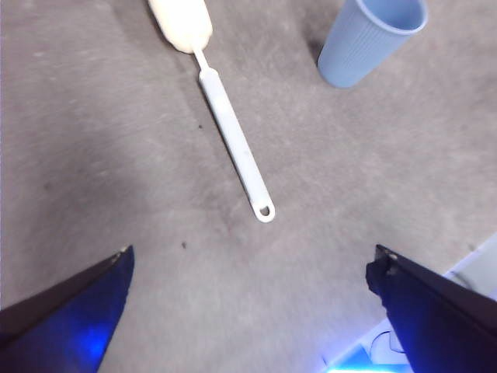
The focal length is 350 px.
Operator: gripper pushed 500mm where it points... still short of the cup located at (371, 39)? Answer in JSON.
Robot: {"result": false}
Operator: What is the distance between the camera and the brush located at (233, 140)? (in mm) A rough figure will do. Answer in JSON.
Robot: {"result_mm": 343}
Operator: Do you need to move left to be aligned with the brush located at (233, 140)? Answer in JSON.
Robot: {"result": true}
Operator: Left or right: where is the cup located at (371, 39) relative to the jaws? Answer in JSON.
Robot: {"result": "right"}
